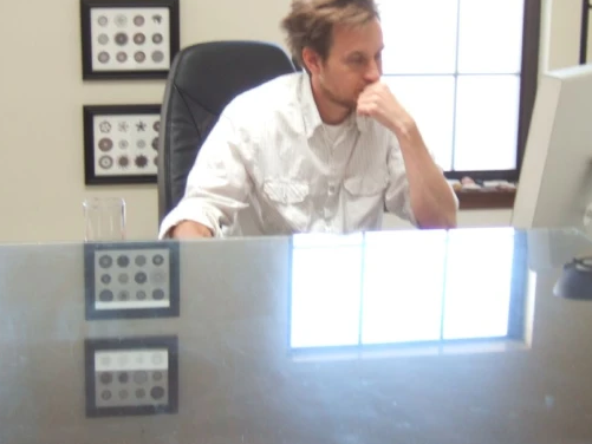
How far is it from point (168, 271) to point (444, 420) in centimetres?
60

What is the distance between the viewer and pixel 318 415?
85 cm

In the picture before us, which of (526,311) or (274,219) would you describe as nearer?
(526,311)

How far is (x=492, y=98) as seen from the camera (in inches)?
139

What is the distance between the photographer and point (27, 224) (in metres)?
3.15

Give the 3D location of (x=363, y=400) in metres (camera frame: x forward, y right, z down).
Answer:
(0.88, 0.06, 0.17)

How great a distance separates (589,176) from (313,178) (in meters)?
0.74

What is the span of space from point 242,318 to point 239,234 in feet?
3.21

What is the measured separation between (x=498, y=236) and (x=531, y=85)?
6.78 feet

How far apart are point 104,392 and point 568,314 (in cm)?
60

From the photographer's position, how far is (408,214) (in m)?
2.18

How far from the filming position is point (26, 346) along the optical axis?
1.04 metres

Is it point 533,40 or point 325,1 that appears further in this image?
point 533,40

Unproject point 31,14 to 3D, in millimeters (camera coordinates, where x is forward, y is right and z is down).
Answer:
(3016, -857, -671)

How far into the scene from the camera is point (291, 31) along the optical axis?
2115 millimetres

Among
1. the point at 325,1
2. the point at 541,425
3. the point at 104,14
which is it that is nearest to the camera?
the point at 541,425

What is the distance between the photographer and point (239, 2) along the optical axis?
3.13 metres

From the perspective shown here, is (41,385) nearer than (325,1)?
Yes

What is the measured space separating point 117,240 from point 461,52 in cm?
220

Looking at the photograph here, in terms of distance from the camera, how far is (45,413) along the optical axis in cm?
85

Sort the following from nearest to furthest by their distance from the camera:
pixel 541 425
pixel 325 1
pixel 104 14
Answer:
pixel 541 425
pixel 325 1
pixel 104 14

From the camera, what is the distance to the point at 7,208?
3129mm

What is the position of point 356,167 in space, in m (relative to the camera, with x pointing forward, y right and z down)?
(2.14, 0.14, -0.13)
